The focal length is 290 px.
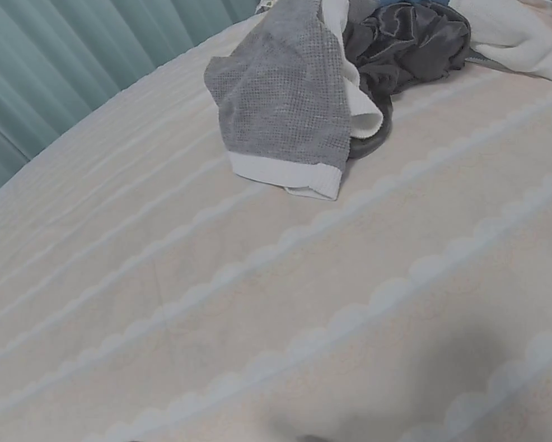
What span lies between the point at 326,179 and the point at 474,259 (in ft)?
0.395

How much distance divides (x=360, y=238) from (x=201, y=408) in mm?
153

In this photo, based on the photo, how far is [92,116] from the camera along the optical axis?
877 mm

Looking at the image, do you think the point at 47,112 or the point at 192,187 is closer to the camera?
the point at 192,187

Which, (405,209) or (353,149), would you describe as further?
(353,149)

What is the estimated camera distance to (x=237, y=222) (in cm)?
25.0

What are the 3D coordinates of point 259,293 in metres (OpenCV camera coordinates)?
(-0.010, 0.049, 0.193)

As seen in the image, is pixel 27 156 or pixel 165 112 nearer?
pixel 165 112

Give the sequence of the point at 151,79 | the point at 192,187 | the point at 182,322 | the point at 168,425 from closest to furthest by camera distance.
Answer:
the point at 168,425 → the point at 182,322 → the point at 192,187 → the point at 151,79

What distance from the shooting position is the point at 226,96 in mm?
298

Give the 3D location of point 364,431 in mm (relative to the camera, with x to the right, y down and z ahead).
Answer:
(49, 100, 119)

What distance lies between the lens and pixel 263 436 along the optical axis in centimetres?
12.7

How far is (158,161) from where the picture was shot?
390 mm

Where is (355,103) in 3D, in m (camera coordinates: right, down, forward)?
(0.066, -0.096, 0.241)

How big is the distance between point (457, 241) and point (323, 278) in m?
0.092

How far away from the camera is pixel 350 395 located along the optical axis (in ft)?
0.439

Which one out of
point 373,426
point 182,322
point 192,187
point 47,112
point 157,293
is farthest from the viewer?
point 47,112

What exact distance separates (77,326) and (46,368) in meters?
0.054

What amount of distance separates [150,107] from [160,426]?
0.634m

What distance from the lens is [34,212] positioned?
47.8 cm

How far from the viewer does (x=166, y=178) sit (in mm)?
345

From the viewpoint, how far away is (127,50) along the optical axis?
116.3 cm

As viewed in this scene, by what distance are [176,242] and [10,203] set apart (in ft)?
2.574
